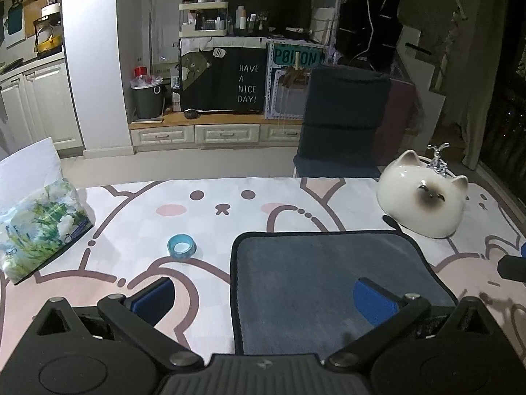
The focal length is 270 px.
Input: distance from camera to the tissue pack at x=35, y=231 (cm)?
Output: Maybe 29.7 cm.
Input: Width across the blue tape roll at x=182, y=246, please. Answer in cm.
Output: That'd be about 4.1 cm.
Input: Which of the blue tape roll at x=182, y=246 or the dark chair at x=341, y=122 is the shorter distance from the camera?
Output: I'd say the blue tape roll.
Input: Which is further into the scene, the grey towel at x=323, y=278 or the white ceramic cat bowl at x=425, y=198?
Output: I think the white ceramic cat bowl.
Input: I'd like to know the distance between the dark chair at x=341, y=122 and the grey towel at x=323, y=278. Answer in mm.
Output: Around 937 mm.
